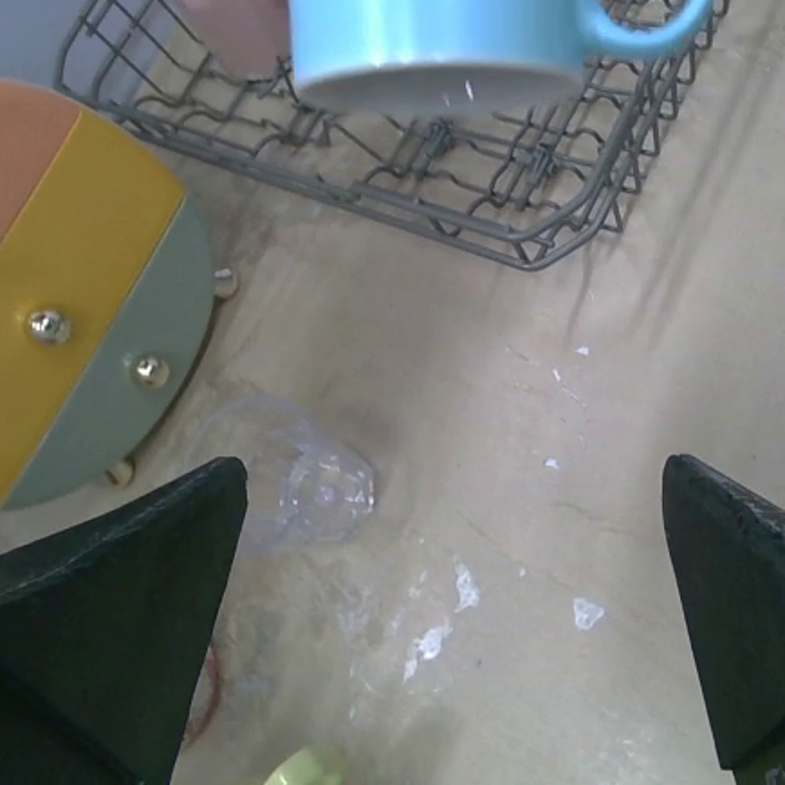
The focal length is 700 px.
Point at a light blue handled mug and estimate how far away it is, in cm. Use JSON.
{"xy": [419, 17], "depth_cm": 16.5}
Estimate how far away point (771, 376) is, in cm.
39.6
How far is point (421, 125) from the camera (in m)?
0.518
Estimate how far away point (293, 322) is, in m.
0.499
